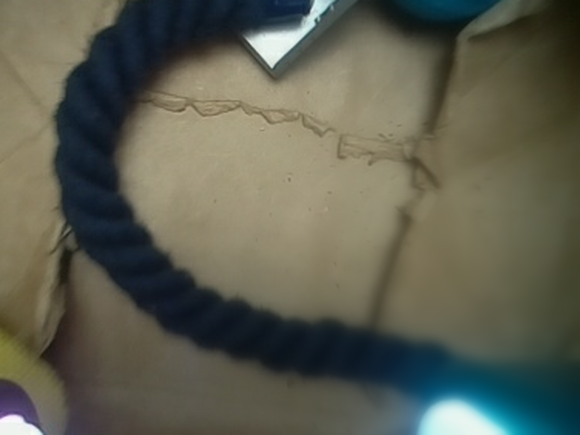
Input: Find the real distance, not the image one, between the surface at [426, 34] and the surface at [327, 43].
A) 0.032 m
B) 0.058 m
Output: A
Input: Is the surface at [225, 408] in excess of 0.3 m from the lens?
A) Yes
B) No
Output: B
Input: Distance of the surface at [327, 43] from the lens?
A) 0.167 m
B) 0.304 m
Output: A
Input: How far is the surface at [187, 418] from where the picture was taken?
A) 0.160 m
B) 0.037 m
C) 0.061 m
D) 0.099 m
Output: A
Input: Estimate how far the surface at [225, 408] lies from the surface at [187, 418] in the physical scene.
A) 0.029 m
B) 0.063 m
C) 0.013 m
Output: C
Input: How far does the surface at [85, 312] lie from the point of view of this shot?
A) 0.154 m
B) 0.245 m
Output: A
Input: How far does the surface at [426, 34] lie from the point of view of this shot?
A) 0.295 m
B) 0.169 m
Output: B
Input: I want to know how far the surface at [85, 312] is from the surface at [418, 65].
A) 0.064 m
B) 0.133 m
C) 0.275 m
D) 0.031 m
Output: B
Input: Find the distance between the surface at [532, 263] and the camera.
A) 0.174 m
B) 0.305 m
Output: A
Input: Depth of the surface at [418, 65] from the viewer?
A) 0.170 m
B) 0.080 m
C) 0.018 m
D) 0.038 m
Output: A
